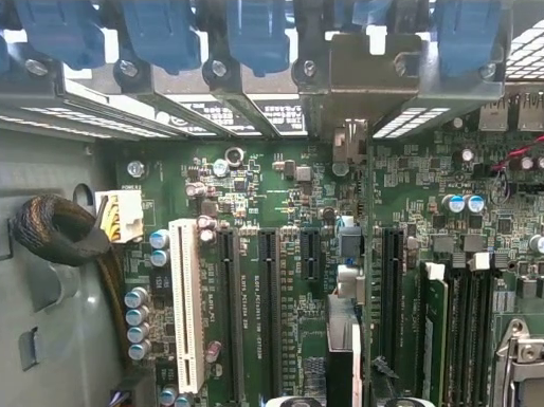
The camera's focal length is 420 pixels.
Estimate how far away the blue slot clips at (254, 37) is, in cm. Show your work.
Actual size ≈ 1.1 cm
Edge pixels: (227, 39), (286, 35)
Apparent size = √((286 - 227)² + (39 - 35)²) = 59 px
Distance from the camera = focal length × actual size / apparent size = 420 × 1.1 / 59 = 7.8 cm
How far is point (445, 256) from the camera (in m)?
0.211
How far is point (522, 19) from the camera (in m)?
0.096
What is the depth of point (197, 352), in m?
0.207
